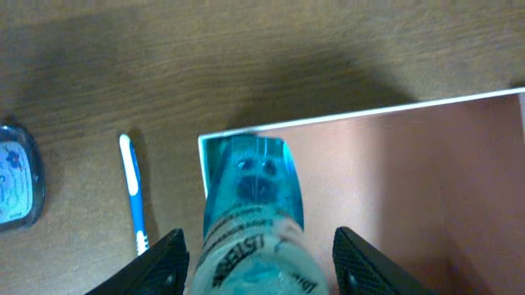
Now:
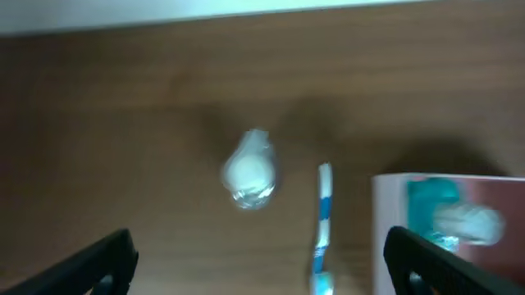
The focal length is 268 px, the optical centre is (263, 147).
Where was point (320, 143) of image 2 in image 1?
[114, 99]
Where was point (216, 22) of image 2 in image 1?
out of view
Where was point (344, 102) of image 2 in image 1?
[144, 18]
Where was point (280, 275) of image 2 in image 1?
out of view
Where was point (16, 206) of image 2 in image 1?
out of view
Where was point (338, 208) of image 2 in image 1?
[163, 203]
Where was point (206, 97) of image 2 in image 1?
out of view
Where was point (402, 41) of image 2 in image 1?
out of view
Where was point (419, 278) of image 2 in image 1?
on the gripper
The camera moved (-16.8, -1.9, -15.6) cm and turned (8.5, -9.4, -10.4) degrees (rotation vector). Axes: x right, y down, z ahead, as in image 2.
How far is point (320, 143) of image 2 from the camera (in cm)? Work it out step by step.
In image 1: (114, 99)
Lens distortion: small
Without the rotation = (114, 99) rotated by (-8.5, 9.4, 10.4) degrees = (176, 121)
Disparity in x = 176 − 320 = -144 px
Pixels from centre = 176 − 263 = -87 px
Depth = (focal length × move right − pixels from centre × move ahead) ÷ disparity = (268 × (-16.8) − (-87) × (-15.6)) ÷ (-144) = (-4502.4 − 1357.2) ÷ (-144) = -5859.6 ÷ (-144) = 40.7 cm
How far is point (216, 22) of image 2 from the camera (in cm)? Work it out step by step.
In image 1: out of view, so can't triangulate
Depth ≈ 44.9 cm
